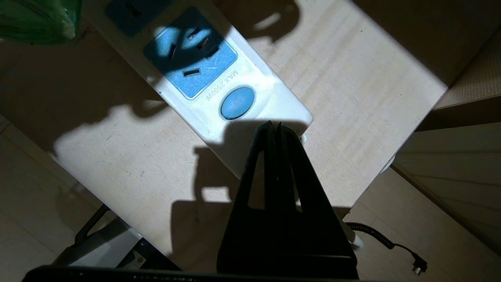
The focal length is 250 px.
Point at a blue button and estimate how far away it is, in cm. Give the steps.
Location: (237, 102)
Edges: (223, 116), (251, 88)
Size in pixels = sqrt((251 - 223)^2 + (116 - 88)^2) = 40 px
Actual size ≈ 2.2 cm
Depth = focal length * actual size / size in pixels = 250 * 2.2 / 40 = 13.8 cm
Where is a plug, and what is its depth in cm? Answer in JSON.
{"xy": [419, 263], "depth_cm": 96.2}
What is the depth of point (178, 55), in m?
0.139
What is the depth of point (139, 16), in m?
0.142
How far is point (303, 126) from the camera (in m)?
0.142
